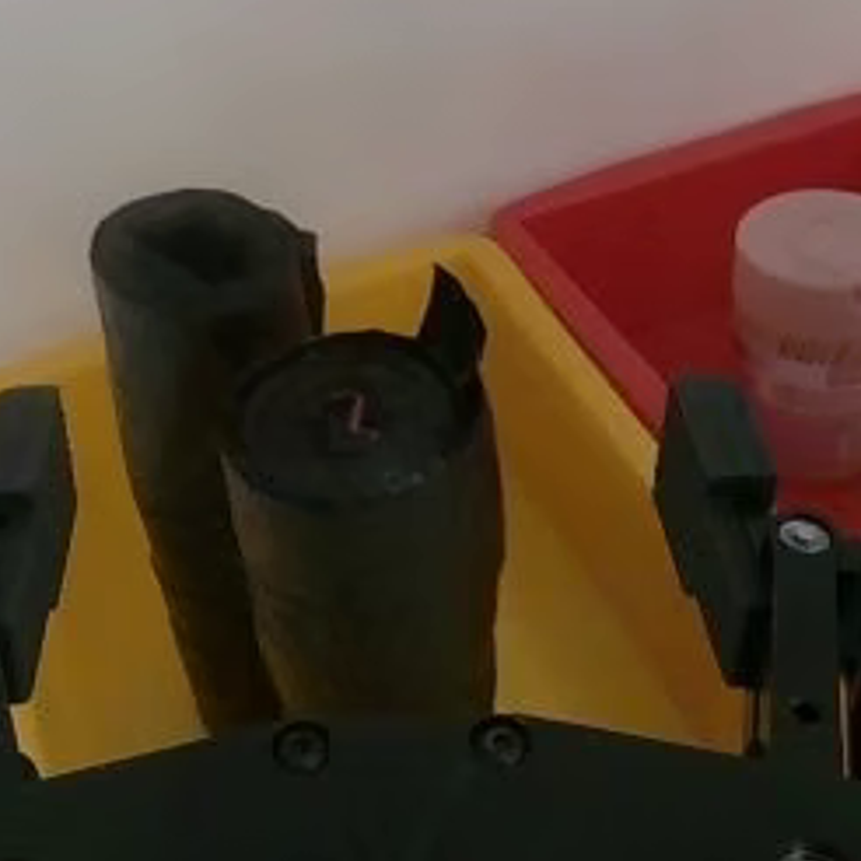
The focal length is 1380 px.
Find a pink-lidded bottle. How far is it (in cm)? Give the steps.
Pixel: (824, 253)
Edges: (807, 478), (829, 192)
Size in the image = √((829 - 807)² + (478 - 192)²) = 287 px
Actual size ≈ 8.7 cm
Depth = focal length × actual size / size in the image = 1380 × 8.7 / 287 = 41.8 cm
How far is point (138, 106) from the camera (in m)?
0.419
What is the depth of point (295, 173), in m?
0.449
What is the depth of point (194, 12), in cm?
41.0
